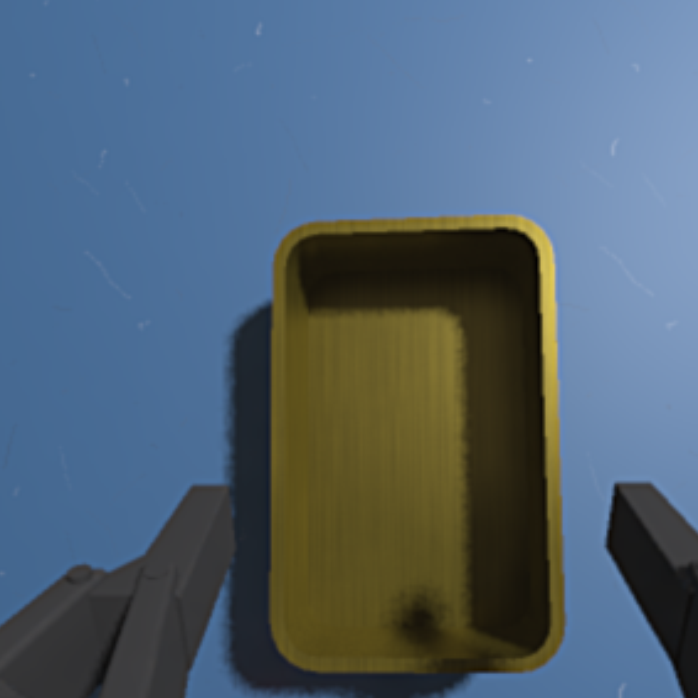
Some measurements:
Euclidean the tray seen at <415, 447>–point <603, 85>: 17.2 cm
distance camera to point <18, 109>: 31.7 cm
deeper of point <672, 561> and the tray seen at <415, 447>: the tray seen at <415, 447>
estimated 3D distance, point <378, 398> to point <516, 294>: 7.1 cm
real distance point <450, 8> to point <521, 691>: 28.8 cm
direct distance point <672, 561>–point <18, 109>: 32.2 cm
